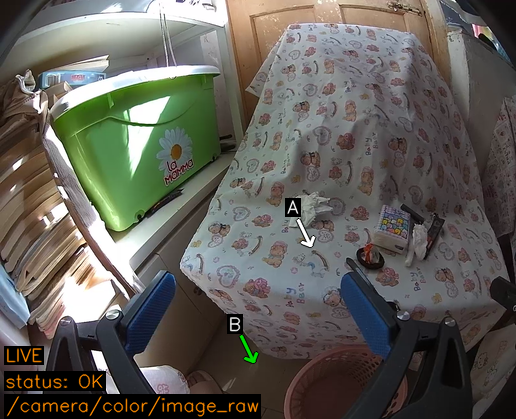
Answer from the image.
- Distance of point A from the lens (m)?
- 0.272m.
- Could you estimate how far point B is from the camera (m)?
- 0.475m.
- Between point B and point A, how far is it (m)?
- 0.451m.
